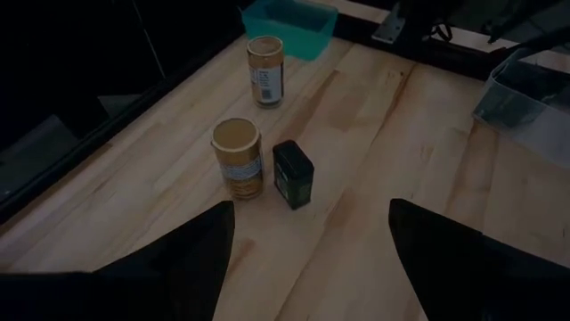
finger alignment to the tan-lidded jar near (265,45) (centimeters; count right and down as positive) = (-4.6, -7.6)
TCP to the tan-lidded jar near (265,45) along tool axis (centimeters) = 40.7
